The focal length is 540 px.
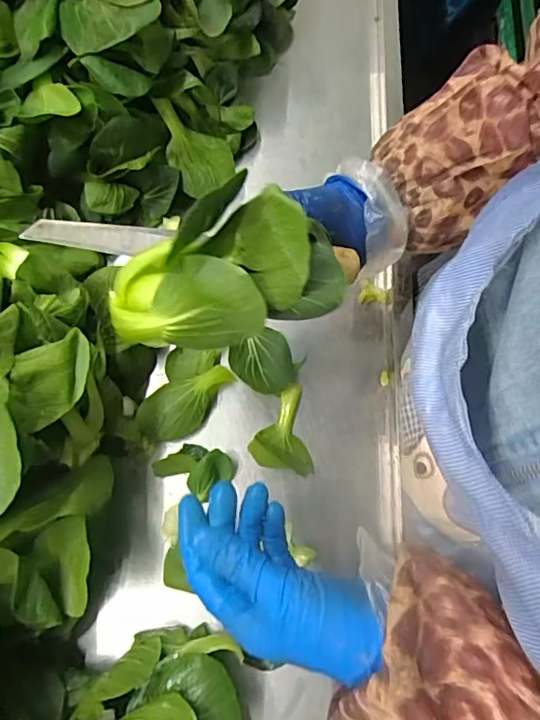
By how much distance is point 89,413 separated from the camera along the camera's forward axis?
371 mm

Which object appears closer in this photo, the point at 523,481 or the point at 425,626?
the point at 523,481

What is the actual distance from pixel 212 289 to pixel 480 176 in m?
0.213

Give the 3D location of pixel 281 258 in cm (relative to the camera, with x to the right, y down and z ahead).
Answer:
(0.5, -5.0, 25.5)

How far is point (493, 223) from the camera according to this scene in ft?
0.800

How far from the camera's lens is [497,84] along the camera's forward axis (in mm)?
337

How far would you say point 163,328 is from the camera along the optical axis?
257 millimetres

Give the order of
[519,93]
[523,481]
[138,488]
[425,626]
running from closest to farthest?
[523,481]
[425,626]
[519,93]
[138,488]

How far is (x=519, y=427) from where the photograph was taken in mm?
219

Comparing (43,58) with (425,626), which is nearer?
(425,626)

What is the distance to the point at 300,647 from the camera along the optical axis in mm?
271

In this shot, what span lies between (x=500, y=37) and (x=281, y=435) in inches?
48.23

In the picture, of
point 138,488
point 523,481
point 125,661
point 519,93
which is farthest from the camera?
point 138,488

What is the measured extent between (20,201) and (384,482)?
0.370 m

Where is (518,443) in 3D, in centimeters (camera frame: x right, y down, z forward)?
(9.7, 3.1, 22.1)

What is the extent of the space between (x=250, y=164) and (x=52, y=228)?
10.25 inches

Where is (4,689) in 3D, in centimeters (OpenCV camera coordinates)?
(-16.9, 20.4, 36.1)

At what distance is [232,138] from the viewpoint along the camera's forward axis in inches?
19.68

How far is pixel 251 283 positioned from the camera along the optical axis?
9.38 inches

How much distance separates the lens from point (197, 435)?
1.493 feet

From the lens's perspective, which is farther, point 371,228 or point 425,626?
point 371,228

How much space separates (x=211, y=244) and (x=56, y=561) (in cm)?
24.2

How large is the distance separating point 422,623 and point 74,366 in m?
0.233
